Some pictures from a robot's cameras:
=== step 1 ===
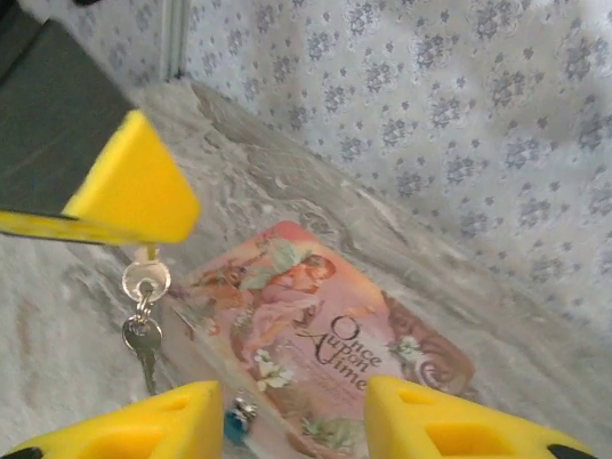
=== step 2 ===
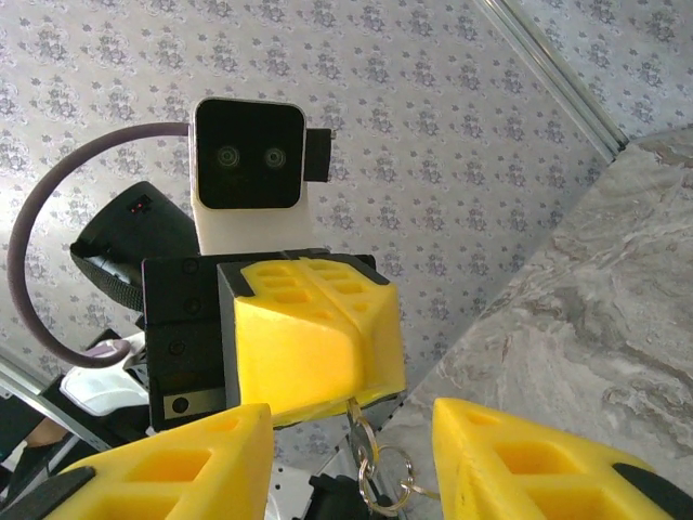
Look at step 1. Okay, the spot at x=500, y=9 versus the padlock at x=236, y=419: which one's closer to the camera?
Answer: The padlock at x=236, y=419.
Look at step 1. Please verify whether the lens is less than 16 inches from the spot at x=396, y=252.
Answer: No.
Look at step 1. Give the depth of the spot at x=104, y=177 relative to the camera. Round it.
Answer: 4 inches.
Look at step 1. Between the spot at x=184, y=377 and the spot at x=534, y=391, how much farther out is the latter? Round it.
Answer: 4 inches.
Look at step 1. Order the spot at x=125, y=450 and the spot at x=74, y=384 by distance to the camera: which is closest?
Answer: The spot at x=125, y=450.
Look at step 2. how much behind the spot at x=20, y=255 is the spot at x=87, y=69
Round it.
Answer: 18 inches.
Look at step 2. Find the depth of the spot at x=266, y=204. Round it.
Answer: 7 inches.
